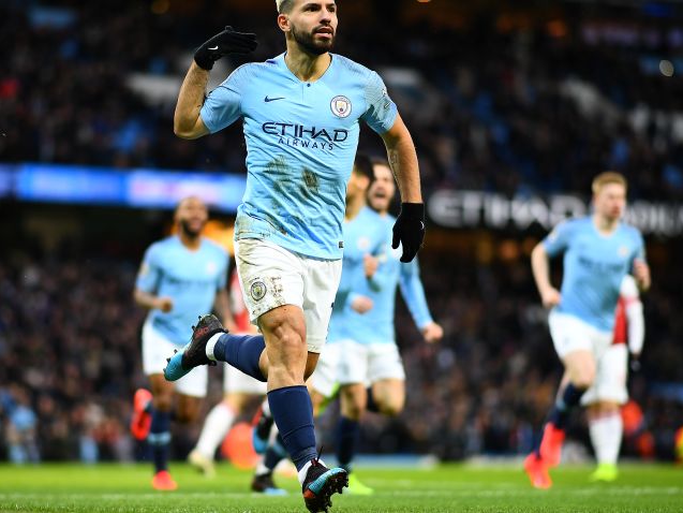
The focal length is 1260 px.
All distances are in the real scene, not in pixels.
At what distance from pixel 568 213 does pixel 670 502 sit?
2141 centimetres

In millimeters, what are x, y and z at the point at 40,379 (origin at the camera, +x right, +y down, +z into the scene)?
(-5611, 2287, 23360)

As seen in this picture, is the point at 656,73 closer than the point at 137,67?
No

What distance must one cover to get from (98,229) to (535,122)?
38.1 feet

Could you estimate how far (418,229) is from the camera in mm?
6920

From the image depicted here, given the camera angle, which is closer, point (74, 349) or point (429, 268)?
point (74, 349)

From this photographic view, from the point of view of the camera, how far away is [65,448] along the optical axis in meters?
22.2

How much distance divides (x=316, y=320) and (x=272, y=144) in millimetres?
970

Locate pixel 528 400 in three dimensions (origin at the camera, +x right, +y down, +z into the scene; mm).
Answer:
(3995, 3090, 27208)

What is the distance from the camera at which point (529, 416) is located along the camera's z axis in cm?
2683

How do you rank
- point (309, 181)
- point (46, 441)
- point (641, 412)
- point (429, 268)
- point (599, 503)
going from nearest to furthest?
point (309, 181)
point (599, 503)
point (46, 441)
point (641, 412)
point (429, 268)

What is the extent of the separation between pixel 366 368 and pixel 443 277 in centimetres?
2187

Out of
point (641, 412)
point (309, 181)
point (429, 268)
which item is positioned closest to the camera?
point (309, 181)

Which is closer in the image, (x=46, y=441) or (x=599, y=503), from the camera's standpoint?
(x=599, y=503)

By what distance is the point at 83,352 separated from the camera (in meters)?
24.6

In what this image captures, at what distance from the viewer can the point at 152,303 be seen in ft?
39.7

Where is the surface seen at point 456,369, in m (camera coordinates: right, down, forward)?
(2.53, 2.50, 27.96)

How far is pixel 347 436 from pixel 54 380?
1371 cm

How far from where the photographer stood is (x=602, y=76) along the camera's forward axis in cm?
3677

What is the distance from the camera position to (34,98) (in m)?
26.6

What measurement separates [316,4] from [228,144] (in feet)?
72.0

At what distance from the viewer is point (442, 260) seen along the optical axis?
3517 cm

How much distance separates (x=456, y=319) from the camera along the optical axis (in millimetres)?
30309
